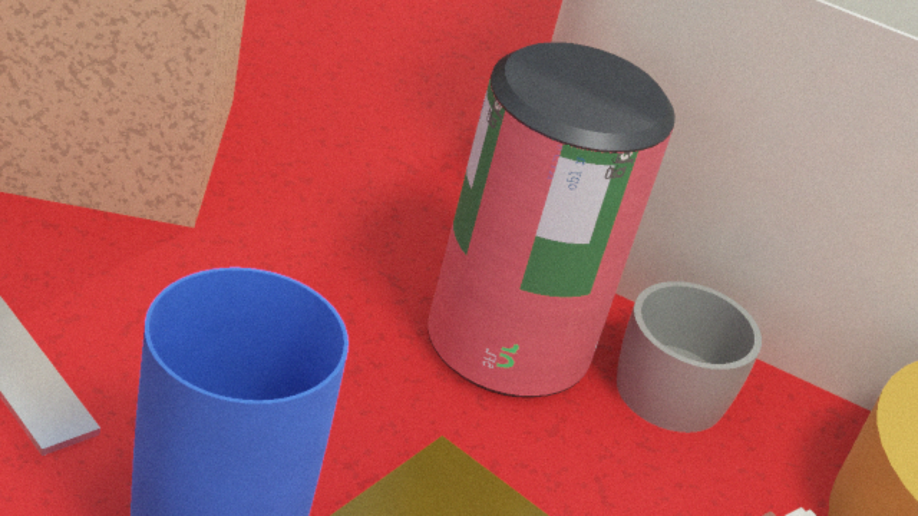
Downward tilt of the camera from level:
37°
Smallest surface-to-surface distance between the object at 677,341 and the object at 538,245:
0.009 m
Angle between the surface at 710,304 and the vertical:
1°
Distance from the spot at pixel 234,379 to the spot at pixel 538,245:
0.116 m
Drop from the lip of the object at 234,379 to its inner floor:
0.086 m
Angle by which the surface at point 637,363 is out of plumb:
3°
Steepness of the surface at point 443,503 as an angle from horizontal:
0°
